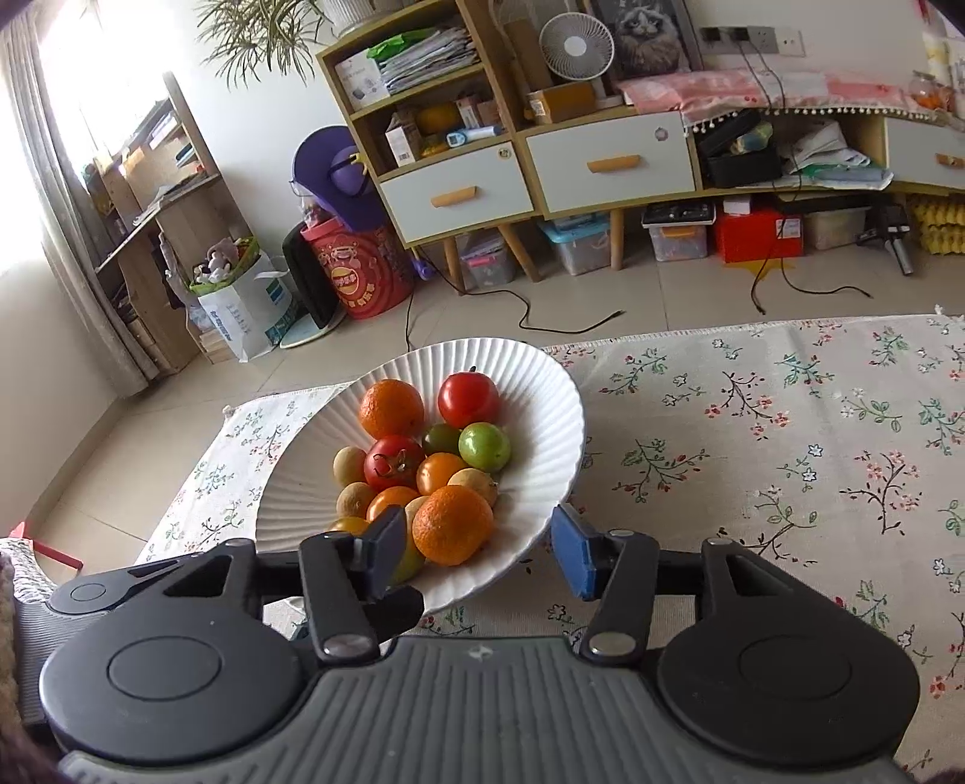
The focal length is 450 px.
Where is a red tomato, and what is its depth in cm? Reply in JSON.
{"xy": [393, 461], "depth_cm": 24.7}
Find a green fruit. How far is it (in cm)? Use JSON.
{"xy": [484, 445], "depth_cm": 23.1}
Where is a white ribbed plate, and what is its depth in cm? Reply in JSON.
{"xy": [541, 417], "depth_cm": 24.1}
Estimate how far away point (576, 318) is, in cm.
96.6
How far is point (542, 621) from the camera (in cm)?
18.7
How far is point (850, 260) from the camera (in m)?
0.765
